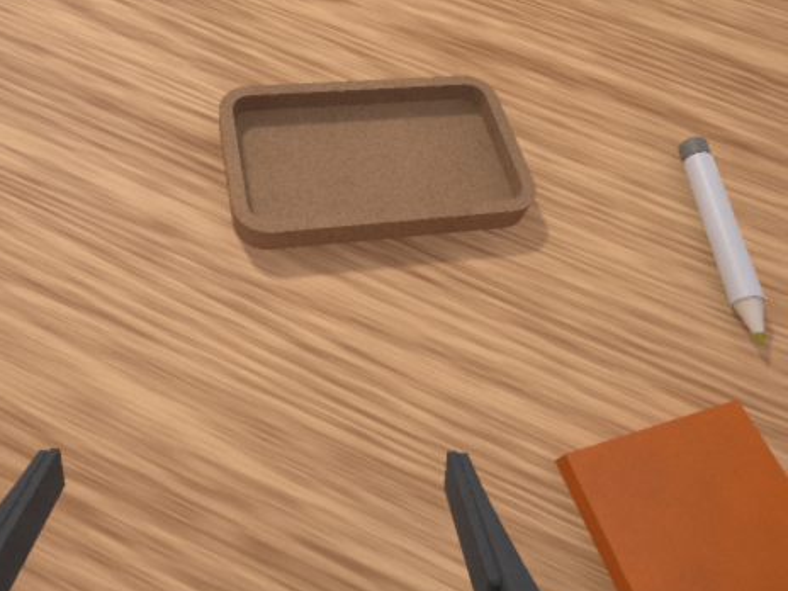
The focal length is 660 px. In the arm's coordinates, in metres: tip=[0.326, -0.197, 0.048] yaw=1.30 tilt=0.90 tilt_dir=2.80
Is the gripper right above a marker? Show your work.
Marker: pixel (724, 235)
Going straight down, the gripper lands at: (245, 544)
Gap right in the image: about 0.202 m
Gap up in the image: about 0.129 m
Image right, in the arm's axes = (cos(yaw), sin(yaw)) = (cos(1.30), sin(1.30)) = (0.267, 0.964)
Image up, in the arm's axes = (-sin(yaw), cos(yaw)) = (-0.964, 0.267)
Move = gap right * image right + gap up * image up = 0.202 * (0.267, 0.964) + 0.129 * (-0.964, 0.267) = (-0.070, 0.229) m
Target = tip + move = (0.326, -0.197) + (-0.070, 0.229) = (0.256, 0.032) m
Distance to move = sqrt((-0.070)^2 + 0.229^2) = 0.239 m
Lined up (within 0.02 m)? 0.239 >= 0.02, so no
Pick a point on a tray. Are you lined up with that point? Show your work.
Tray: pixel (369, 160)
Going straight down, the gripper lands at: (245, 544)
Gap right in the image: about 0.047 m
Gap up in the image: about 0.164 m
Image right, in the arm's axes = (cos(yaw), sin(yaw)) = (cos(1.30), sin(1.30)) = (0.267, 0.964)
Image up, in the arm's axes = (-sin(yaw), cos(yaw)) = (-0.964, 0.267)
Move = gap right * image right + gap up * image up = 0.047 * (0.267, 0.964) + 0.164 * (-0.964, 0.267) = (-0.146, 0.089) m
Target = tip + move = (0.326, -0.197) + (-0.146, 0.089) = (0.180, -0.108) m
Distance to move = sqrt((-0.146)^2 + 0.089^2) = 0.171 m
Lined up (within 0.02 m)? 0.171 >= 0.02, so no
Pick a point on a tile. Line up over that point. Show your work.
Tile: pixel (692, 542)
Going straight down, the gripper lands at: (245, 544)
Gap right in the image: about 0.149 m
Gap up in the image: about 0.003 m
Image right, in the arm's axes = (cos(yaw), sin(yaw)) = (cos(1.30), sin(1.30)) = (0.267, 0.964)
Image up, in the arm's axes = (-sin(yaw), cos(yaw)) = (-0.964, 0.267)
Move = gap right * image right + gap up * image up = 0.149 * (0.267, 0.964) + 0.003 * (-0.964, 0.267) = (0.037, 0.144) m
Target = tip + move = (0.326, -0.197) + (0.037, 0.144) = (0.363, -0.053) m
Distance to move = sqrt(0.037^2 + 0.144^2) = 0.149 m
Lined up to begin with (within 0.02 m)? 0.149 >= 0.02, so no
